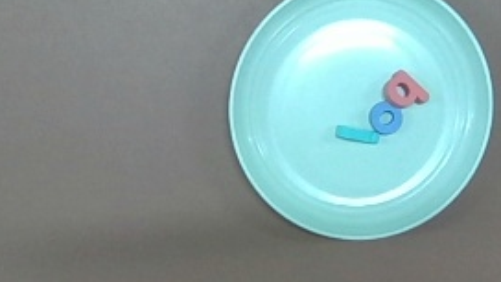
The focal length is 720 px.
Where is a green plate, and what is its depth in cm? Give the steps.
Position in the image: (321, 58)
Opposite edges: (268, 199), (454, 13)
Apparent size = sqrt((454 - 268)**2 + (199 - 13)**2) = 263 px
Actual size ~ 19.4 cm
Depth = focal length * actual size / apparent size = 720 * 19.4 / 263 = 53.1 cm
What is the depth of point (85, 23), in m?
0.542
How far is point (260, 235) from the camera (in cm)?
57.4
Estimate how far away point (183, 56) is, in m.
0.549
